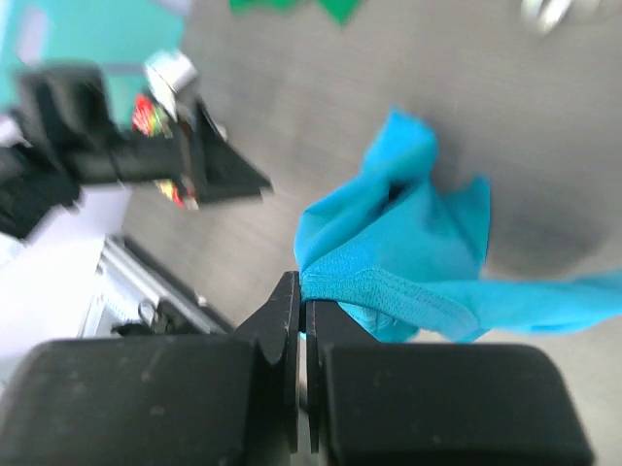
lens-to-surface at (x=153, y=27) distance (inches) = 26.0
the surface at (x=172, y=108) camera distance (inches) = 15.7
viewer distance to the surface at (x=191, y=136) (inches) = 15.2
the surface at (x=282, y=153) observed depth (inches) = 23.0
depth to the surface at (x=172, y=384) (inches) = 1.3
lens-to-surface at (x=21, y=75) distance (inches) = 12.5
